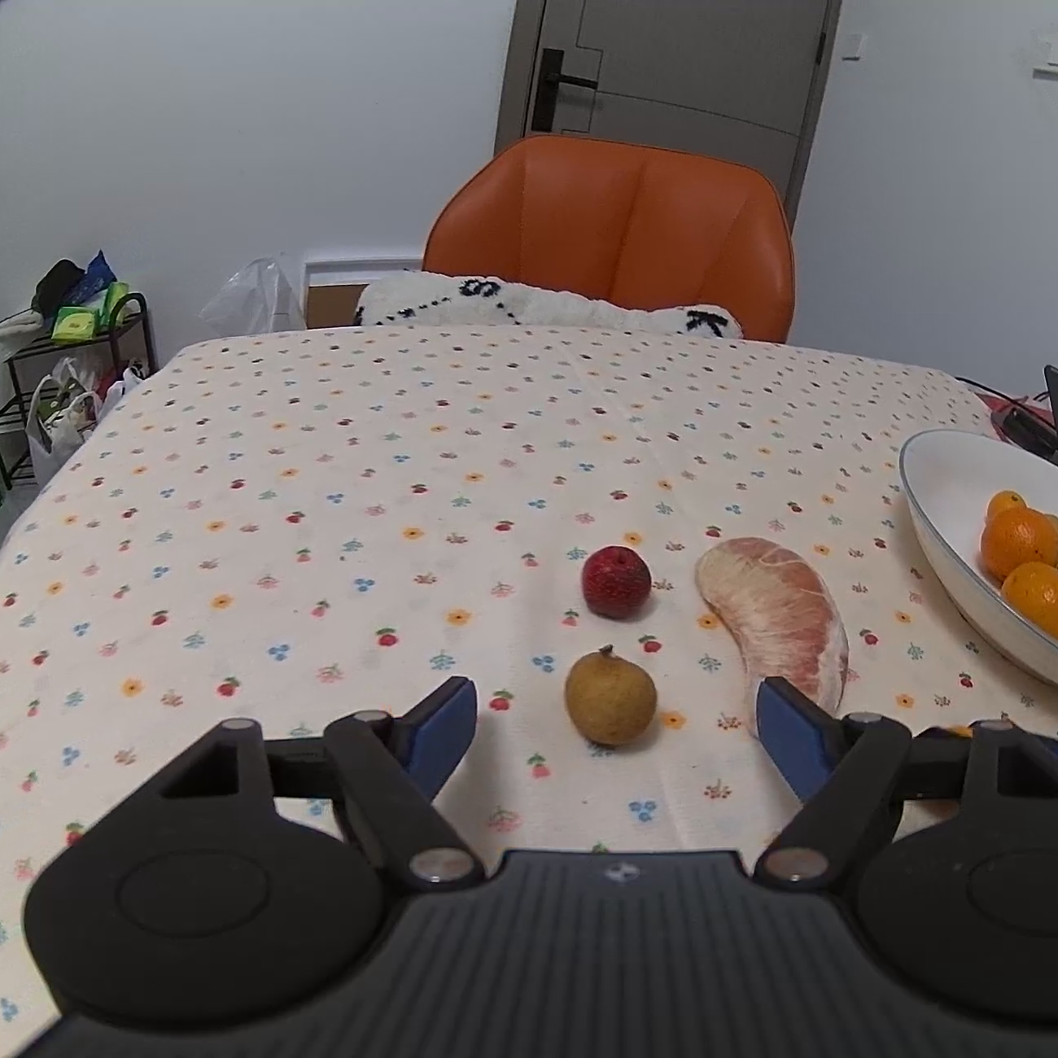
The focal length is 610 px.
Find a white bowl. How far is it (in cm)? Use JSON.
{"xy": [953, 472], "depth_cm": 30.3}
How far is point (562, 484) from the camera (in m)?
0.273
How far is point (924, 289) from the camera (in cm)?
113.7
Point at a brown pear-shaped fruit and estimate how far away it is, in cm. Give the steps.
Location: (609, 696)
Opposite edges: (569, 671), (647, 726)
Size in pixels = sqrt((647 - 569)^2 + (726 - 671)^2) = 95 px
Physical size: about 2.7 cm
Distance = focal length * physical size / size in pixels = 610 * 2.7 / 95 = 17.3 cm
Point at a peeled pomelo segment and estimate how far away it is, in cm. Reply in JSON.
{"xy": [781, 615], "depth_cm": 20.1}
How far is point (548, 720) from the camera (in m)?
0.174
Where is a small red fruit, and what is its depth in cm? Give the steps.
Location: (614, 574)
Opposite edges: (616, 545), (616, 618)
Size in pixels = 618 - 545 = 73 px
Physical size: about 2.5 cm
Distance = focal length * physical size / size in pixels = 610 * 2.5 / 73 = 20.9 cm
